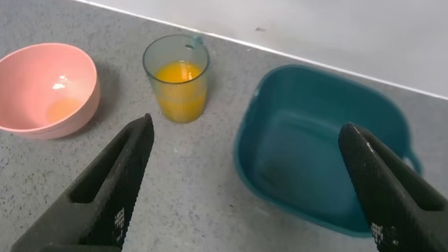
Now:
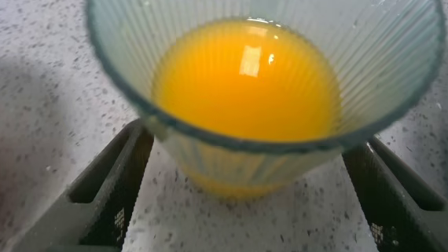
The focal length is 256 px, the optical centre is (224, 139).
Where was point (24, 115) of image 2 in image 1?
[105, 84]
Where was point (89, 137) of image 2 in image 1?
[128, 95]
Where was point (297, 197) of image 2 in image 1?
[200, 125]
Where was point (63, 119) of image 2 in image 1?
[119, 88]
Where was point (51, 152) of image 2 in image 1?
[114, 98]
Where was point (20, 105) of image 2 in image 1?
[104, 80]
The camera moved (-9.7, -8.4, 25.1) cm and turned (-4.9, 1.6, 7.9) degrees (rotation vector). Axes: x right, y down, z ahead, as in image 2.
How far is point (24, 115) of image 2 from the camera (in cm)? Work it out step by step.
Match in image 1: (105, 84)
Lens distortion: small
Without the rotation = (105, 84) rotated by (4.9, -1.6, -7.9) degrees = (86, 78)
Shift in x = 86 - 24 = 62 px
Pixels from centre = 86 - 224 = -138 px
Depth = (focal length · move right - pixels from centre · move ahead) / shift = (256 · (-9.7) - (-138) · 25.1) / 62 = (-2483.2 - (-3463.8)) / 62 = 980.6 / 62 = 15.8 cm
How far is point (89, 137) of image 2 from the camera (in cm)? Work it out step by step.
Match in image 1: (128, 95)
Lens distortion: small
Without the rotation = (128, 95) rotated by (4.9, -1.6, -7.9) degrees = (111, 86)
Shift in y = 86 - 137 = -51 px
Pixels from centre = 86 - 139 = -53 px
Depth = (focal length · move down - pixels from centre · move ahead) / shift = (256 · (-8.4) - (-53) · 25.1) / (-51) = (-2150.4 - (-1330.3)) / (-51) = -820.1 / (-51) = 16.1 cm
